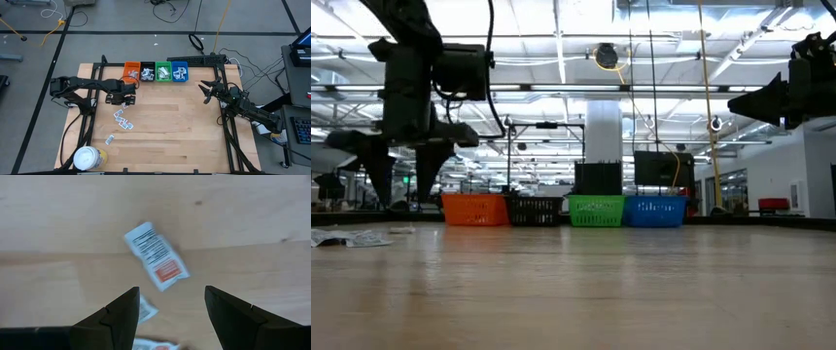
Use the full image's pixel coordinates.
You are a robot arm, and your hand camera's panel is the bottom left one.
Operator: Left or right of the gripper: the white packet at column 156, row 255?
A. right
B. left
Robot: B.
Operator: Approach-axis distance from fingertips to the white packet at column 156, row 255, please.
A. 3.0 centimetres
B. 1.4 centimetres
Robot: A.
